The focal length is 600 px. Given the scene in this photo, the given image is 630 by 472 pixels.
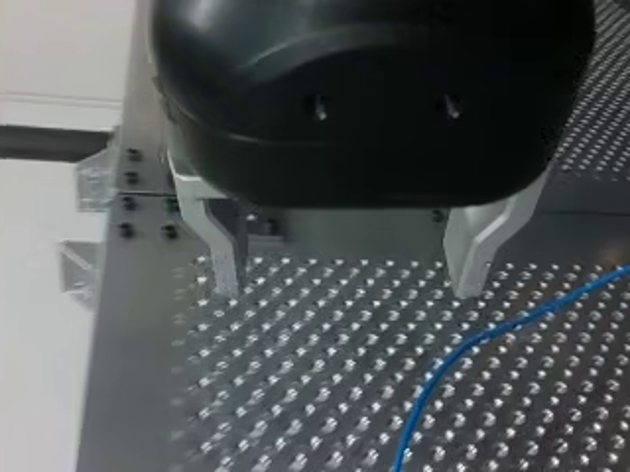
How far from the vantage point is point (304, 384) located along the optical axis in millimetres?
354

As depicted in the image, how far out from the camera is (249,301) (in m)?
0.393

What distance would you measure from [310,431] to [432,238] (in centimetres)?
20.6

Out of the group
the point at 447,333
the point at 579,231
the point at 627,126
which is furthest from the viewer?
the point at 627,126

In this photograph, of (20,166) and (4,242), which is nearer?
(4,242)

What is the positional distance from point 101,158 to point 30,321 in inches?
6.88

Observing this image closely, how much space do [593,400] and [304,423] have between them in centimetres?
19.2

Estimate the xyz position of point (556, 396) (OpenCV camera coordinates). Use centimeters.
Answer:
(15.4, 10.3, 38.3)

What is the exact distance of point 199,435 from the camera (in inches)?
12.49

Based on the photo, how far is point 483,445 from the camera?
0.346 meters

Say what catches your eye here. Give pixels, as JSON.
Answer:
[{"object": "blue cable", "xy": [508, 327]}]

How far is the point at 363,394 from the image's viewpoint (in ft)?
1.169

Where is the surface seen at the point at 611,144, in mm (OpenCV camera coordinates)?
(318, -98, 655)

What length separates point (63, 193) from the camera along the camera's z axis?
46.7cm

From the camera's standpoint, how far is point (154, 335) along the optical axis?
0.360m

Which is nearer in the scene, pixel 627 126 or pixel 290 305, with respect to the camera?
pixel 290 305

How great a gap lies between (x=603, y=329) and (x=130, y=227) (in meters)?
0.348

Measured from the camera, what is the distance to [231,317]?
38.0cm
